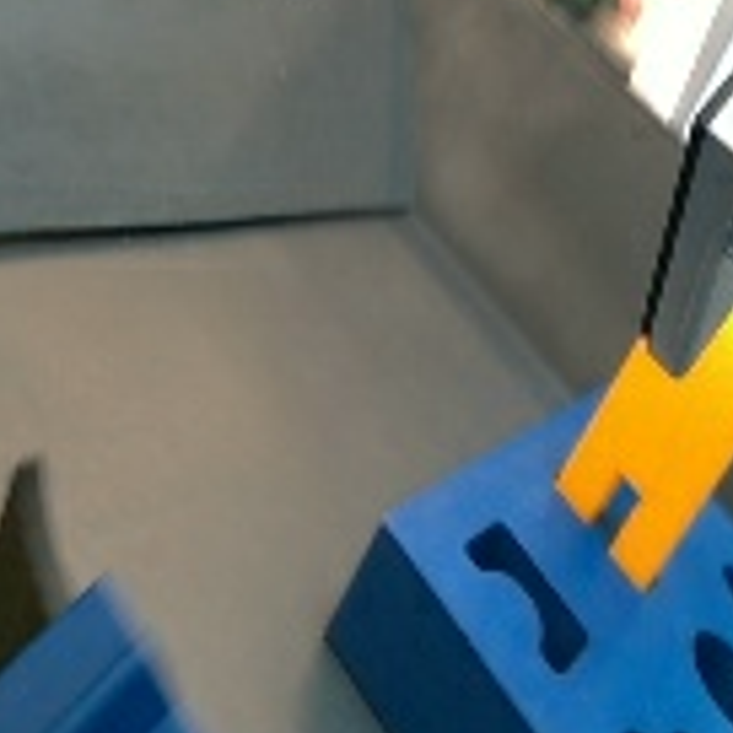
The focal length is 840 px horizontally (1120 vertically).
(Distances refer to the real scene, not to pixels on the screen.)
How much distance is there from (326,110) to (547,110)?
0.514 feet

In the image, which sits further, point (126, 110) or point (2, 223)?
point (126, 110)

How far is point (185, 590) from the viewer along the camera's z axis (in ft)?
1.04

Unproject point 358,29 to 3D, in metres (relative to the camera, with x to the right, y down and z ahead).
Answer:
(-0.005, -0.179, 0.586)

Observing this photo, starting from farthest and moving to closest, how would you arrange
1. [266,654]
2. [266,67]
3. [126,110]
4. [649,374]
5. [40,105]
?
[266,67] > [126,110] > [40,105] > [649,374] > [266,654]

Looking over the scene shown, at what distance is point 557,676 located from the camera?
304 mm

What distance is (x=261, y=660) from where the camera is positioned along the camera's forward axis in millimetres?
315

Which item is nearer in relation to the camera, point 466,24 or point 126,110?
point 126,110

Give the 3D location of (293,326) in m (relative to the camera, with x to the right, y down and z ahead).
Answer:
(-0.038, -0.017, 0.458)

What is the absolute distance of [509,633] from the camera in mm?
306

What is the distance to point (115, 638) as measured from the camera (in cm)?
18.3

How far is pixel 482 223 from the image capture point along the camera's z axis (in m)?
0.60

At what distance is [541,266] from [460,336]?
8.2 cm

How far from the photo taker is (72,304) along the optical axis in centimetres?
37.9

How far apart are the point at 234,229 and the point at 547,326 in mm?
226

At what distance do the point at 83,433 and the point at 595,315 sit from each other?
0.35 m

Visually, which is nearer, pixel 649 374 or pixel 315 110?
pixel 649 374

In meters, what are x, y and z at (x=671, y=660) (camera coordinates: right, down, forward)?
(0.126, 0.091, 0.346)

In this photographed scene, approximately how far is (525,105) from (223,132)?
226 mm

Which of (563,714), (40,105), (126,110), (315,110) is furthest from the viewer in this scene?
(315,110)

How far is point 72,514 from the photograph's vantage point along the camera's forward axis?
1.027 ft

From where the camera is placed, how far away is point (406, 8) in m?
0.63

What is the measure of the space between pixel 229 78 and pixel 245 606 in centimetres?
25.2
